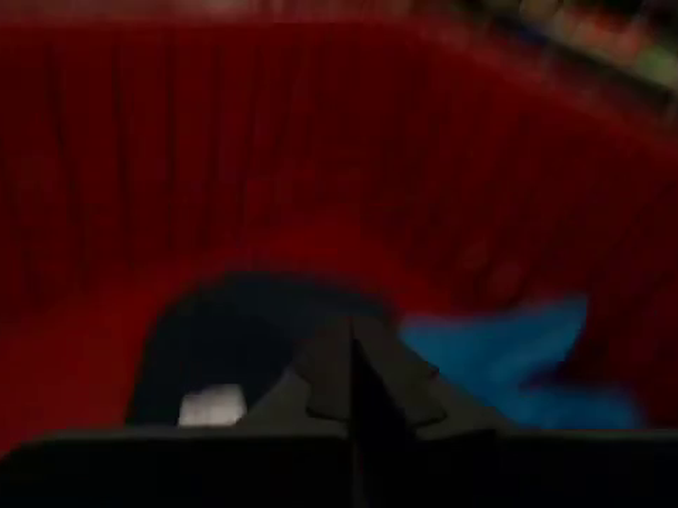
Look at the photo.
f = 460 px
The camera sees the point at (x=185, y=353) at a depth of 26 cm.
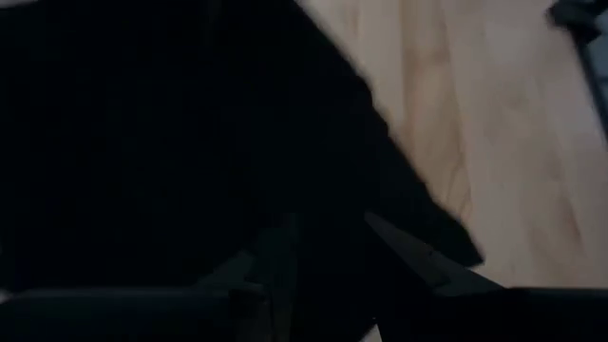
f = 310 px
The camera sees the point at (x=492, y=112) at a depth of 27 cm.
